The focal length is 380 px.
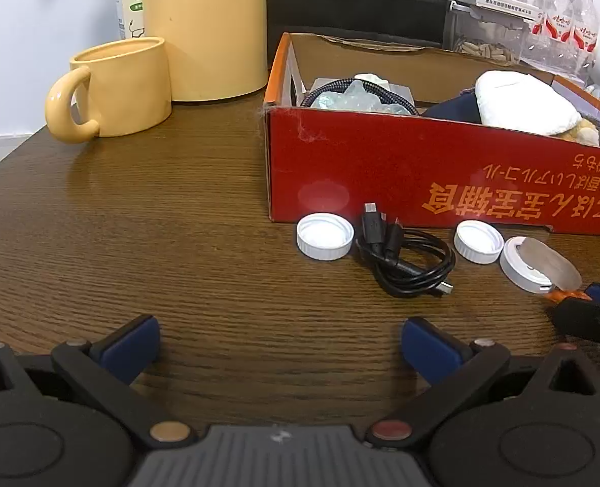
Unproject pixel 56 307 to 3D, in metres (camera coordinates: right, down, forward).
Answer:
(-0.121, 0.033, 0.159)

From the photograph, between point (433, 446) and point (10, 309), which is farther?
point (10, 309)

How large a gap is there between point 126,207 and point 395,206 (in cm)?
16.6

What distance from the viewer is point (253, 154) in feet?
0.922

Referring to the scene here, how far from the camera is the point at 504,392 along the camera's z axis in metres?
0.084

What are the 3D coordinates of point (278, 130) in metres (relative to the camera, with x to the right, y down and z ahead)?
(-0.010, -0.053, 0.174)

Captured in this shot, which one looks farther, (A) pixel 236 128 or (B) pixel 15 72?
(B) pixel 15 72

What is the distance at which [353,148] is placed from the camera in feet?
0.590

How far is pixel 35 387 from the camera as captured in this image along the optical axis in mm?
64

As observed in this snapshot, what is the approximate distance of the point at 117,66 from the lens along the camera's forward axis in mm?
265

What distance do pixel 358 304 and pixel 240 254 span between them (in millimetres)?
66

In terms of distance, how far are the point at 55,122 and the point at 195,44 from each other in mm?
158

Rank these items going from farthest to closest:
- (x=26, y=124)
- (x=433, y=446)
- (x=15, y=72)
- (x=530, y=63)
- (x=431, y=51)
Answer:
(x=26, y=124)
(x=15, y=72)
(x=530, y=63)
(x=431, y=51)
(x=433, y=446)

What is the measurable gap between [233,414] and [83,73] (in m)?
0.286

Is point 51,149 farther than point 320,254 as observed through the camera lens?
Yes

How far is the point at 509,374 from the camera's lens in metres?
0.083

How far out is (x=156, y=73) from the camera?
11.84 inches

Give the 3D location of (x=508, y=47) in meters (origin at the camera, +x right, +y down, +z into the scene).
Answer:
(0.288, -0.261, 0.408)

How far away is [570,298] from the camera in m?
0.149

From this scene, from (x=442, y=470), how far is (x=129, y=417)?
0.186ft

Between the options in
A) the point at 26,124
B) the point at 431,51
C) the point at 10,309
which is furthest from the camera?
the point at 26,124

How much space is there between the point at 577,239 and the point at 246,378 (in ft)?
0.768

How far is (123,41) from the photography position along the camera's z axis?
32.1 cm
